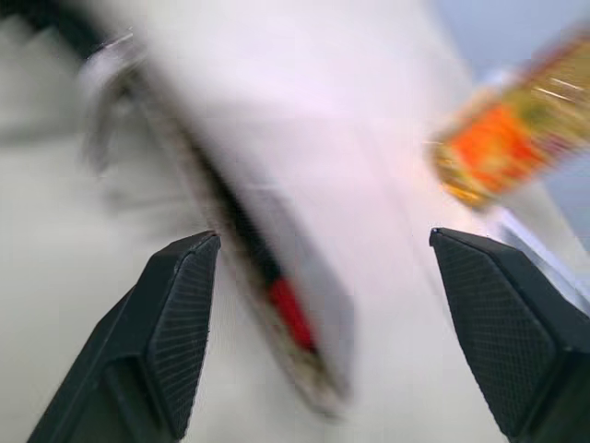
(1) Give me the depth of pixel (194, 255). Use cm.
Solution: 7.9 cm
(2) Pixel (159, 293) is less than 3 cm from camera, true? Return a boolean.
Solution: false
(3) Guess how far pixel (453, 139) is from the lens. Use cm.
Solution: 38.6 cm
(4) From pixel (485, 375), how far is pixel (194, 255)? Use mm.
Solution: 66 mm
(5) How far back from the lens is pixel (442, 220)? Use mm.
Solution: 377 mm
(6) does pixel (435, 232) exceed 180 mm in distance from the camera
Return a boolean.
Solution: false
